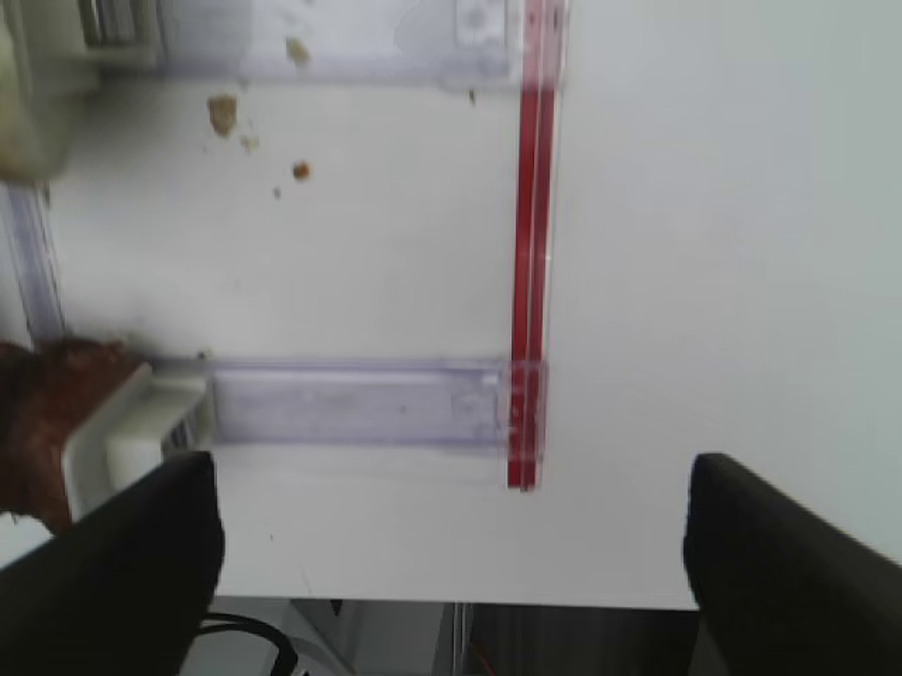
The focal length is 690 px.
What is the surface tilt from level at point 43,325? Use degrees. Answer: approximately 0 degrees
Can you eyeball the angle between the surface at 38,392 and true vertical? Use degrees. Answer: approximately 16 degrees
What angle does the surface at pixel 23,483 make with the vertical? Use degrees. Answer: approximately 83 degrees
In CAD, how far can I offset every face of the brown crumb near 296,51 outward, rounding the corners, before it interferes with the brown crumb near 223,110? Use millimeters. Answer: approximately 21 mm
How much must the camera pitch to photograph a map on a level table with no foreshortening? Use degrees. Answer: approximately 23 degrees
